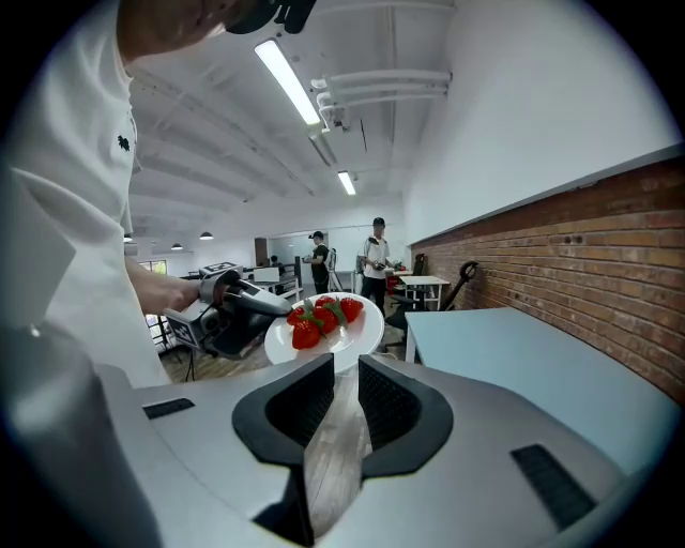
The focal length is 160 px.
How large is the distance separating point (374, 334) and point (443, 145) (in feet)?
7.373

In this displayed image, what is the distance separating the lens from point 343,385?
52.62 inches

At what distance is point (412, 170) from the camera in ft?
9.719

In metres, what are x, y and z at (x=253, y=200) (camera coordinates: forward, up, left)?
(5.018, 2.691, 3.262)

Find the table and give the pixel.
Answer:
(535, 364)

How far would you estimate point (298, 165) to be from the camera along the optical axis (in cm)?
331.1

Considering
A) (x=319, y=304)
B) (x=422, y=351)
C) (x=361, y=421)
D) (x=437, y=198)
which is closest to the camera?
(x=319, y=304)

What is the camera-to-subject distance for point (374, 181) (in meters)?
3.859

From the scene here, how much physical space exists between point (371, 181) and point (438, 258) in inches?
109.09

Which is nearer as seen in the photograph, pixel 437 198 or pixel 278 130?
pixel 437 198

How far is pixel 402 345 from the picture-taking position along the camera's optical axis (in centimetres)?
187.5

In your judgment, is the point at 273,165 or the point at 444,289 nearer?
the point at 444,289

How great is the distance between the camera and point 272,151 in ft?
8.755

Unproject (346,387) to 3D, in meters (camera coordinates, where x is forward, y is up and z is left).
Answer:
(1.310, -1.020, -0.012)

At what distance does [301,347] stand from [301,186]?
17.317 feet

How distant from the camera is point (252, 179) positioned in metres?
3.502

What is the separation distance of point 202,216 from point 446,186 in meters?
7.649

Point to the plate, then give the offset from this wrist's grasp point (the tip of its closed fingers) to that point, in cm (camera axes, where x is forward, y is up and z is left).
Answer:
(350, 340), offset (8.1, -2.5, -1.4)

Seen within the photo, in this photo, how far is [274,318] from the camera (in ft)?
0.748
